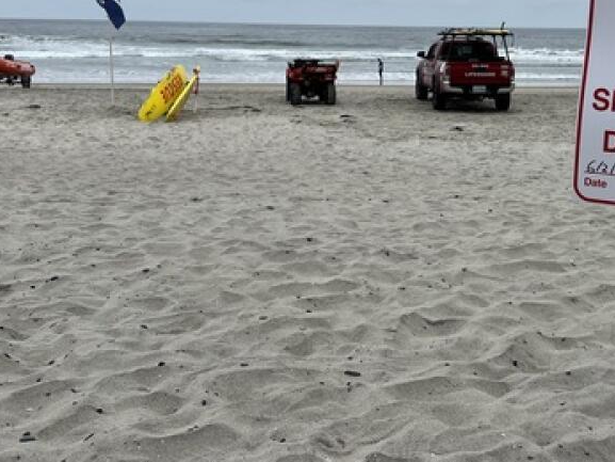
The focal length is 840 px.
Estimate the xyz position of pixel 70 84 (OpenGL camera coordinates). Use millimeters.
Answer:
(-7567, 4768, -27951)

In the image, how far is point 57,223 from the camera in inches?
271

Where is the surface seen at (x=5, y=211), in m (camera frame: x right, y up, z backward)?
(-2.46, 0.18, -7.31)

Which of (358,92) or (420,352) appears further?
(358,92)

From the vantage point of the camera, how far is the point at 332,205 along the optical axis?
750 cm

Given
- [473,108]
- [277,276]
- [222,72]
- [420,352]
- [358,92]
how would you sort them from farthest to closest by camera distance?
[222,72], [358,92], [473,108], [277,276], [420,352]

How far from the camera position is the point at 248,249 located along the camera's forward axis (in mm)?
5991

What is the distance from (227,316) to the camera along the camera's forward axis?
15.3 feet

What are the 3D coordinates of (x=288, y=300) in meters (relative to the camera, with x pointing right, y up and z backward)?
(-0.10, -0.39, -4.89)

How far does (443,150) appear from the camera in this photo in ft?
38.1

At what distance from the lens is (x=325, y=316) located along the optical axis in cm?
463

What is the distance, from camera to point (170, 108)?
1593cm

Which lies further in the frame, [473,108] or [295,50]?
[295,50]

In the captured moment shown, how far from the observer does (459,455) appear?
10.3 feet

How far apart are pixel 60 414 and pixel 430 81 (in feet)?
58.1

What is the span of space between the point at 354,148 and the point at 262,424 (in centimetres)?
848

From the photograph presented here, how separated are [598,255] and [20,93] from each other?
64.4ft

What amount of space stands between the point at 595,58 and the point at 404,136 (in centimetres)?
1146

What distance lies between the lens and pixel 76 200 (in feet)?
25.7

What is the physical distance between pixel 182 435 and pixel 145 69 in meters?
36.0

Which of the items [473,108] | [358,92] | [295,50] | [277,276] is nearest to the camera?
[277,276]

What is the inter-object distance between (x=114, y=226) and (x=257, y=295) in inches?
84.8

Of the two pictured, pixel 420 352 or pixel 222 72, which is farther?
pixel 222 72
